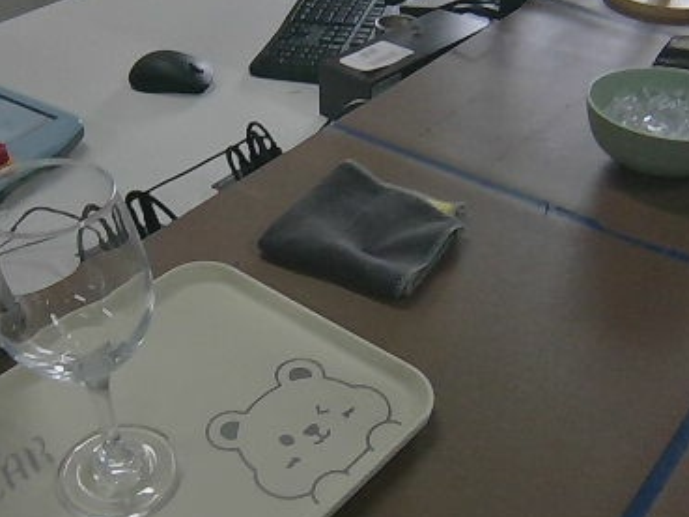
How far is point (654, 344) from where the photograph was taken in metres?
0.629

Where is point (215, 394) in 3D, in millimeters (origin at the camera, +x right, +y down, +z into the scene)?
(-86, 91, 572)

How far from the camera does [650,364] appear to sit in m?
0.612

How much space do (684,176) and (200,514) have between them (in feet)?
1.790

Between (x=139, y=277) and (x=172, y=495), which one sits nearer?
(x=139, y=277)

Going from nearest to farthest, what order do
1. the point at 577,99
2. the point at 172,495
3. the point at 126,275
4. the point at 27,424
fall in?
1. the point at 126,275
2. the point at 172,495
3. the point at 27,424
4. the point at 577,99

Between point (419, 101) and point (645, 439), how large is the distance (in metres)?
0.523

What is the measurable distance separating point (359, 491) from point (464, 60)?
2.308 ft

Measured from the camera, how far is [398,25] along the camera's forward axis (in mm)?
1230

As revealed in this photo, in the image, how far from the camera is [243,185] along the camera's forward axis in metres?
0.805

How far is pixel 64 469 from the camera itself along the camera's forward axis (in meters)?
0.512

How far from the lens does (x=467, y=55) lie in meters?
1.096

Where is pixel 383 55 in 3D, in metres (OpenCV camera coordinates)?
(0.052, -0.272, 1.179)

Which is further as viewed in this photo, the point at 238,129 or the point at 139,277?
the point at 238,129

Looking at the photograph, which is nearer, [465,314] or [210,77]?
[465,314]

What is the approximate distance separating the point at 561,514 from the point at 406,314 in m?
0.201

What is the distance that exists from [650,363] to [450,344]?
0.455 ft

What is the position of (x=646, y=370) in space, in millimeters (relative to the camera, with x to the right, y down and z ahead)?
(209, 78, 606)

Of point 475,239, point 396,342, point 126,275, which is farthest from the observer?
point 475,239

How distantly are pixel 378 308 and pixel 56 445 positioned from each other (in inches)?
9.97

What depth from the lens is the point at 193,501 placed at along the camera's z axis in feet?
1.629

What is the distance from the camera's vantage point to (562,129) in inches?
35.94

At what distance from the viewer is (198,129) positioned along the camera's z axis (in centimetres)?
116.5
